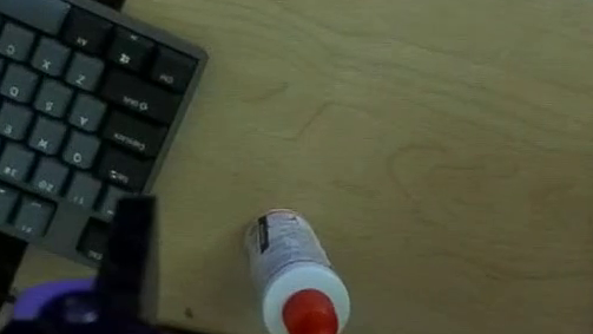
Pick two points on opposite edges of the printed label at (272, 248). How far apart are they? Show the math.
Actual size ~ 3.7 cm
Endpoints: (249, 257), (314, 233)
Size in pixels = sqrt((314 - 249)**2 + (257 - 233)**2) = 69 px
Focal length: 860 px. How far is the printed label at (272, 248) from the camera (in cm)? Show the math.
Depth = focal length * actual size / size in pixels = 860 * 3.7 / 69 = 46.1 cm
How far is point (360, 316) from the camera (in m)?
0.523
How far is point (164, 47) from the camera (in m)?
0.459
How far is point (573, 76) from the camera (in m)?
0.505
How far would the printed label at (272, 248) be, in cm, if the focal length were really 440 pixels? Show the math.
Depth = focal length * actual size / size in pixels = 440 * 3.7 / 69 = 23.6 cm
